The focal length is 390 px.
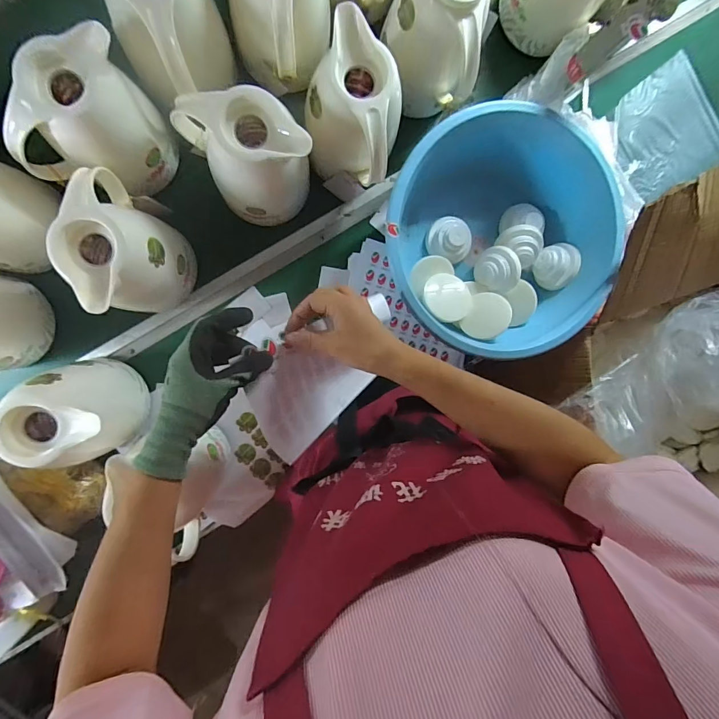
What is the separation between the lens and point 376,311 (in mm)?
535

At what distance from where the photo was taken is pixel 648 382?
2.422ft

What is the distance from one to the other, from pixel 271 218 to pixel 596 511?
576mm

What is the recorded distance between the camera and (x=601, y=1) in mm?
623

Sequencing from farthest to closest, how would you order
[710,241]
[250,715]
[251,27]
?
[710,241] > [251,27] > [250,715]

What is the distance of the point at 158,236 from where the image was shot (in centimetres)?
53.2

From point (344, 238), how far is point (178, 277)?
0.283 meters

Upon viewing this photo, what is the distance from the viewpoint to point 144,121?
532mm

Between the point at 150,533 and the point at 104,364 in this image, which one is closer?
the point at 150,533

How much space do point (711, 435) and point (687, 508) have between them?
3.305 feet

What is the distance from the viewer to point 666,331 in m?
0.722

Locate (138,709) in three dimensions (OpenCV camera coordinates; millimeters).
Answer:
(-147, 233, 262)

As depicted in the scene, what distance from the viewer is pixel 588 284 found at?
0.652 m

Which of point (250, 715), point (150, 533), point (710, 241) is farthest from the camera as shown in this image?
point (710, 241)

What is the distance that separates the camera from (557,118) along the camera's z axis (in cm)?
58.3

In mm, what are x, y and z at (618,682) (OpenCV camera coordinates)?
(116, 144, 175)

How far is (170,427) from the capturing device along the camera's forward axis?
1.265 ft

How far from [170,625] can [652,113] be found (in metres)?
1.882

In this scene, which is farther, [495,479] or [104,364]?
[104,364]

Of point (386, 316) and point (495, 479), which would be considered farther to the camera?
point (386, 316)

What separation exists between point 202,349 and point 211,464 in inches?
11.26

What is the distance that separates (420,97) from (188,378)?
0.573 metres

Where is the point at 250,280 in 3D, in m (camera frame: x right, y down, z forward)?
(-0.189, -0.137, 0.678)
